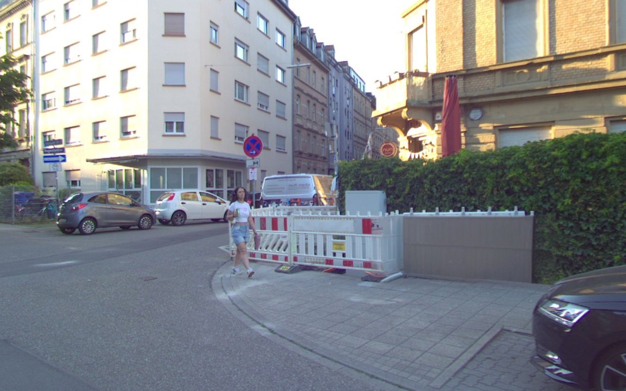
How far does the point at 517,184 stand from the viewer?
771cm

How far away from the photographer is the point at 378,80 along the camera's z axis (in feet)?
56.1

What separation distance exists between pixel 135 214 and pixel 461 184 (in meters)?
13.1

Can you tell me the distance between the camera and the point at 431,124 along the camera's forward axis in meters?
16.0

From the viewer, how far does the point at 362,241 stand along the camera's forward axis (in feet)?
29.7

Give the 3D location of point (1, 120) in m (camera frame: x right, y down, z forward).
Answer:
(-11.71, -2.74, 17.28)

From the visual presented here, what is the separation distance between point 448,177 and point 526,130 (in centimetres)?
739

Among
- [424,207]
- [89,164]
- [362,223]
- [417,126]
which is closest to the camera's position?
[362,223]

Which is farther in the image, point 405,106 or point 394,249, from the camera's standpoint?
point 405,106

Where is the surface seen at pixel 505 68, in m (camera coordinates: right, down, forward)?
(5.84, -3.76, 14.49)

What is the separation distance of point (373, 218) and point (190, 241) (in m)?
7.96

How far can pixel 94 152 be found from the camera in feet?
97.7

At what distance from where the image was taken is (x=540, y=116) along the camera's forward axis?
45.7ft

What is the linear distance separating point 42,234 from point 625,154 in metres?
18.2

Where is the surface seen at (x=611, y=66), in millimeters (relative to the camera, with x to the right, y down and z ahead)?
(7956, -3349, 12816)

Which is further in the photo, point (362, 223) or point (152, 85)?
point (152, 85)

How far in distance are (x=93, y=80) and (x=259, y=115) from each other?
11.4 metres

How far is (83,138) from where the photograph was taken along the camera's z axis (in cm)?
3067

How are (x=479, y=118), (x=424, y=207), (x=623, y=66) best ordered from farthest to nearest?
(x=479, y=118) → (x=623, y=66) → (x=424, y=207)

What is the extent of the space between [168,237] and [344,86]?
49483mm

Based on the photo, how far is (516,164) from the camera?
7.67 metres

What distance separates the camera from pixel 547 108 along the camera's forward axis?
13868 millimetres

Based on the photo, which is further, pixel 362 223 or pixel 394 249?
pixel 394 249
